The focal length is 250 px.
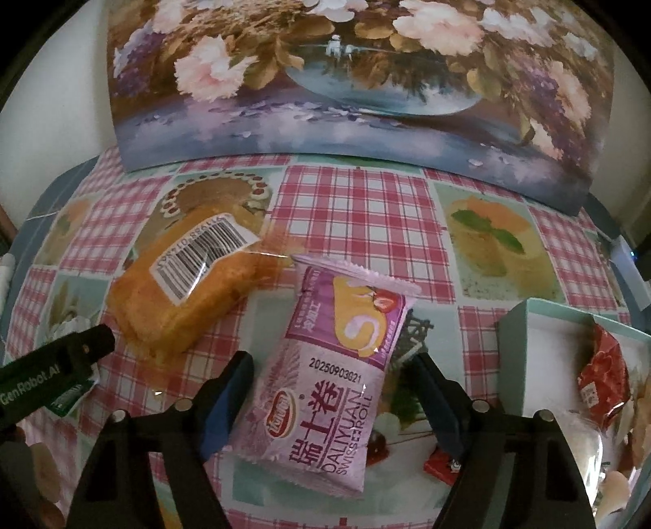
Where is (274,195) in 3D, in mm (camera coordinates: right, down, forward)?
(-42, -69, 178)

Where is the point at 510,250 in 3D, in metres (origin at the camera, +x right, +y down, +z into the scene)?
(0.144, -0.028, 0.160)

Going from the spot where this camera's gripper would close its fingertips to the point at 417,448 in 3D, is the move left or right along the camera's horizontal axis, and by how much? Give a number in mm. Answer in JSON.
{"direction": "right", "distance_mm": 42}

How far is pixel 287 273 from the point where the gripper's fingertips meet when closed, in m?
0.053

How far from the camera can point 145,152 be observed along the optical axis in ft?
0.650

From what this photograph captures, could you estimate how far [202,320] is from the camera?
10.5cm

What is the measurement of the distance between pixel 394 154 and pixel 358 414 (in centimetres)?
20.9

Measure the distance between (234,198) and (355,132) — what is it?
4.63 inches

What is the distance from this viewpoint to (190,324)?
0.099 meters

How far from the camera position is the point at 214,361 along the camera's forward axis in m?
0.118

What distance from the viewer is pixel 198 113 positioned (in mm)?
173

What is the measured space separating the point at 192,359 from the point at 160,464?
6.8cm

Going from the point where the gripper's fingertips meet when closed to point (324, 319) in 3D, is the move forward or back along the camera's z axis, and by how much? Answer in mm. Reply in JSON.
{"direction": "back", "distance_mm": 38}

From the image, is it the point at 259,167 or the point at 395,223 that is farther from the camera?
the point at 259,167

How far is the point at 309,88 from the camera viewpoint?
0.161 meters

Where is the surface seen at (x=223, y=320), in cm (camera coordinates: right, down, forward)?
(-5.9, 1.9, 12.9)

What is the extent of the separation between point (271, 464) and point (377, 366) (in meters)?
0.054

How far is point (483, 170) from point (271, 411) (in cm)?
26.0

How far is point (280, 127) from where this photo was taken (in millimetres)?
188

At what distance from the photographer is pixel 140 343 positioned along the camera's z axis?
0.087 meters

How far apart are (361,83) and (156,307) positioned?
21.3 centimetres

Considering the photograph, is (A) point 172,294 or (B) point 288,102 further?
(B) point 288,102

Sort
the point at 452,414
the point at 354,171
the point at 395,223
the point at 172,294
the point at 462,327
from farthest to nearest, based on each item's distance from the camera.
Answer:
1. the point at 354,171
2. the point at 395,223
3. the point at 462,327
4. the point at 172,294
5. the point at 452,414

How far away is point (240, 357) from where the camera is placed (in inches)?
3.89

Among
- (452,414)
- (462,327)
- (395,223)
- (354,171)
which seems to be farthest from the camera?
(354,171)

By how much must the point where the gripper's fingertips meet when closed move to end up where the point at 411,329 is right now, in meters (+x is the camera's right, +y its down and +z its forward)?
(0.043, -0.013, 0.000)

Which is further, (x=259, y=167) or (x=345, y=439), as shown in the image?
(x=259, y=167)
